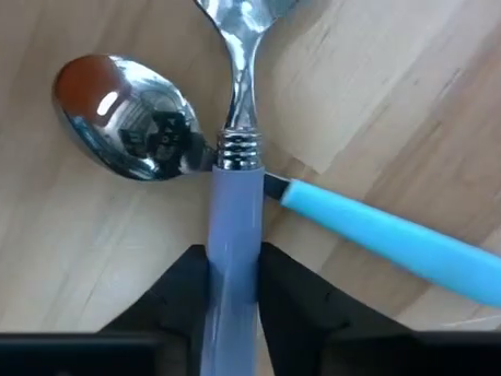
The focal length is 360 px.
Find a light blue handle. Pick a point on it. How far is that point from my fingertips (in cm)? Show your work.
Where the fingertips would meet: at (234, 262), depth ~ 11.0 cm
Light blue handle: at (463, 268), depth ~ 10.3 cm
Ahead = object depth - fingertip depth = 10.3 - 11.0 = -0.7 cm
Right of the fingertips ~ 6.7 cm
Down from the fingertips ~ 0.1 cm
Distance = sqrt(ahead**2 + right**2 + down**2) = sqrt((-0.7)**2 + 6.7**2 + 0.1**2) = 6.7 cm
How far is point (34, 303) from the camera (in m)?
0.13
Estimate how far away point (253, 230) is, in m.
0.09
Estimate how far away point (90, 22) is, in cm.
9.1
